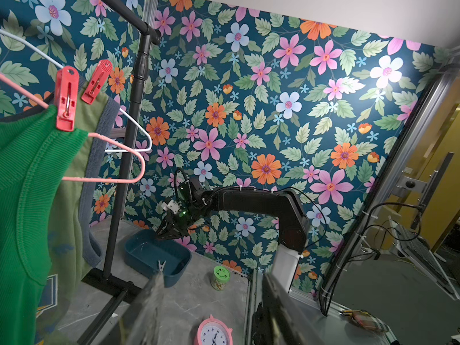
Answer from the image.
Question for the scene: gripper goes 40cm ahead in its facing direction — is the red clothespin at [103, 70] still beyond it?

No.

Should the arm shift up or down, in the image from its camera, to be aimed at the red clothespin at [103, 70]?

Up.

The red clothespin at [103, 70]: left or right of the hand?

Left.

